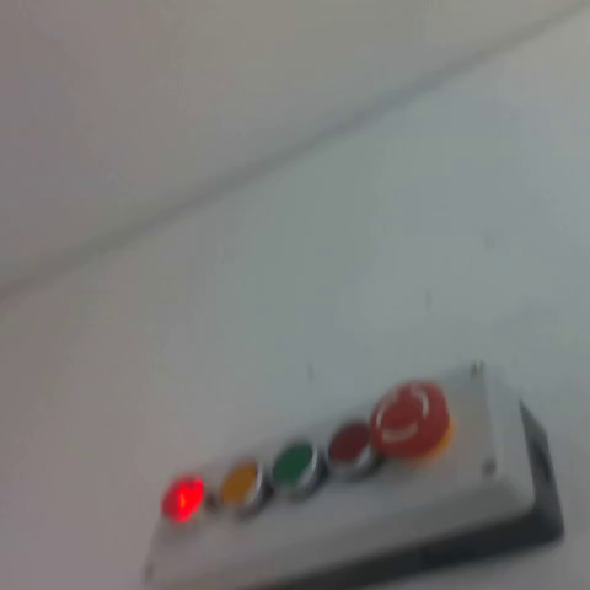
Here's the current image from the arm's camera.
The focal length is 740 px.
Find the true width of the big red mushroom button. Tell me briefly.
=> Just about 3.6 centimeters.
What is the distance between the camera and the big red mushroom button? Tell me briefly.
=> It's about 32.4 centimeters away.
